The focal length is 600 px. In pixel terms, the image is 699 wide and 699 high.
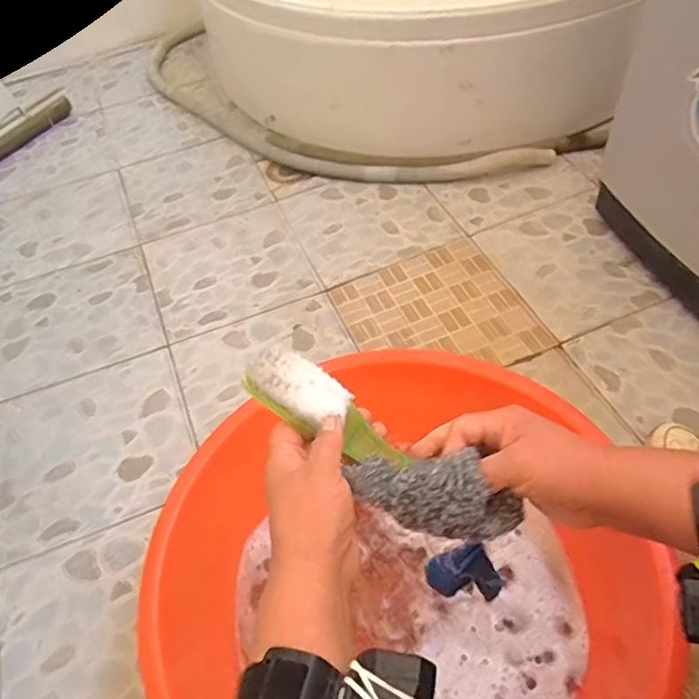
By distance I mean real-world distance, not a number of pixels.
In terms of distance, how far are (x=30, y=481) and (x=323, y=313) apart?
519 millimetres

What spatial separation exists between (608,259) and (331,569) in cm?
90.7

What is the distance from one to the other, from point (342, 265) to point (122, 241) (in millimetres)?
466

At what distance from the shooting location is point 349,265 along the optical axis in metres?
1.114

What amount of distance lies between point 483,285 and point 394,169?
0.352 meters

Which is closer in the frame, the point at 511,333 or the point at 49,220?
the point at 511,333

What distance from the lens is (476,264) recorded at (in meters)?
1.085

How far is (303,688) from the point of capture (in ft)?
0.945

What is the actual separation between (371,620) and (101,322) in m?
0.684

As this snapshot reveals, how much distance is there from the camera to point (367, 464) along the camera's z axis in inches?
16.03

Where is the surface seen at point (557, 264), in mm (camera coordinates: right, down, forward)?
(364, -149, 1040)

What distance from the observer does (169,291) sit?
3.641 ft

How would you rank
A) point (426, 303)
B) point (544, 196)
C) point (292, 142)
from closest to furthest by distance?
point (426, 303) < point (544, 196) < point (292, 142)

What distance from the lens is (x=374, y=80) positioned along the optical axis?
4.000ft

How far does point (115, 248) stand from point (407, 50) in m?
0.696

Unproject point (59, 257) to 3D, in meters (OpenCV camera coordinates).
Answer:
(-0.573, -0.181, 1.177)

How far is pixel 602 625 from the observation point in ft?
2.267

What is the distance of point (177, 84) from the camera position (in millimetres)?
1572

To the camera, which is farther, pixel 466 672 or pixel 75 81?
pixel 75 81

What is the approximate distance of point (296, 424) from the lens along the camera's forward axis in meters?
0.415

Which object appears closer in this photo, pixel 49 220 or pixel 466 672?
pixel 466 672

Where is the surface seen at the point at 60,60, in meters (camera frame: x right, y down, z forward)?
(-0.848, -0.848, 1.747)

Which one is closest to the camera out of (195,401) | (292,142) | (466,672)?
(466,672)
